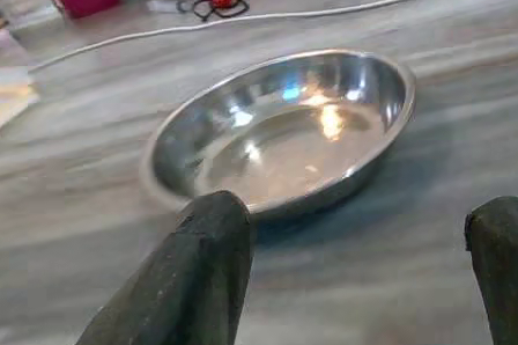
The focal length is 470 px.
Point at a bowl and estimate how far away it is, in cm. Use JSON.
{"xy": [281, 133], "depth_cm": 26.3}
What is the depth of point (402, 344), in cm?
14.5
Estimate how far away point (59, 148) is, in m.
0.334
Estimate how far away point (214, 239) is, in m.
0.079
